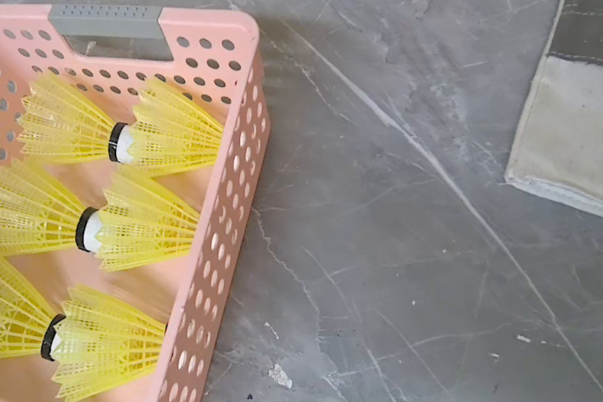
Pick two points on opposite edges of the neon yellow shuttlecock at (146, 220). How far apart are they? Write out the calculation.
True size ≈ 5.1 cm
Endpoints: (134, 266), (158, 182)
Size in pixels = sqrt((158 - 134)^2 + (266 - 182)^2) = 87 px
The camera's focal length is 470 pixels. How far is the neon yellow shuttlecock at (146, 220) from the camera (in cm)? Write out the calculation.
Depth = focal length * true size / size in pixels = 470 * 5.1 / 87 = 27.6 cm
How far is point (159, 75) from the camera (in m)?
0.311
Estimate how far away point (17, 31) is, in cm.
32.1
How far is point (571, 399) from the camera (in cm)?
24.0
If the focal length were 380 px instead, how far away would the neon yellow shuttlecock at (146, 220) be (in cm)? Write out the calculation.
Depth = focal length * true size / size in pixels = 380 * 5.1 / 87 = 22.3 cm
